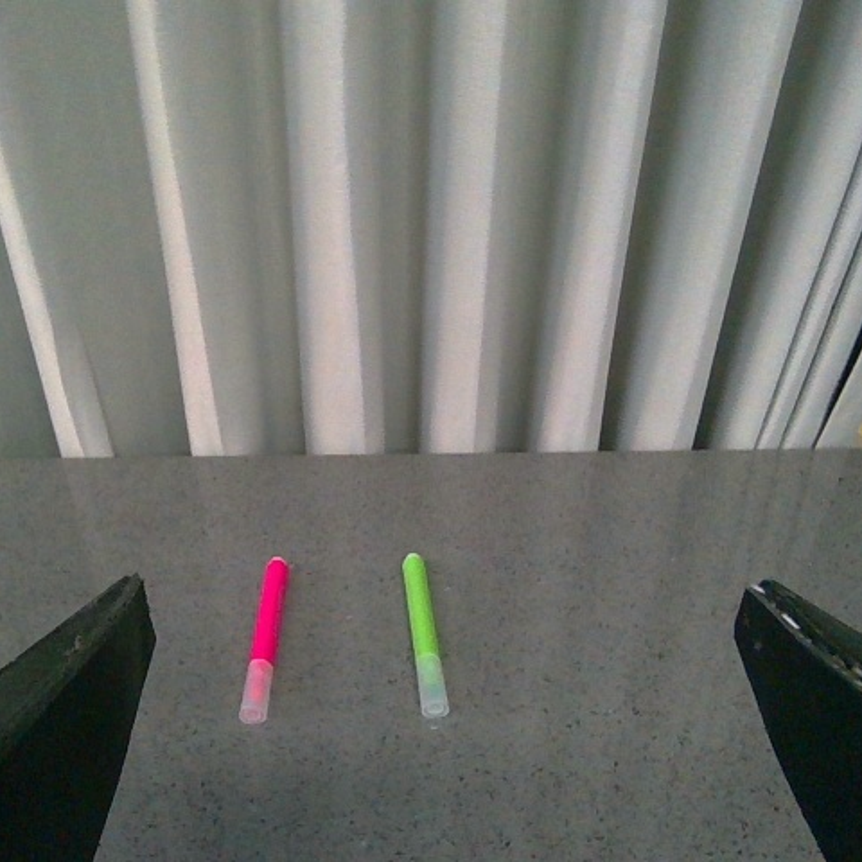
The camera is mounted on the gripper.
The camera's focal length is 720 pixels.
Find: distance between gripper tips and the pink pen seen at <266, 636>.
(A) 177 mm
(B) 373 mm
(B) 373 mm
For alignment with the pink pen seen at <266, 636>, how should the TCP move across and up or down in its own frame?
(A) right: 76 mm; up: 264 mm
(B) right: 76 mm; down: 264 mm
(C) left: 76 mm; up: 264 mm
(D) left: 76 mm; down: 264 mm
(D) left: 76 mm; down: 264 mm
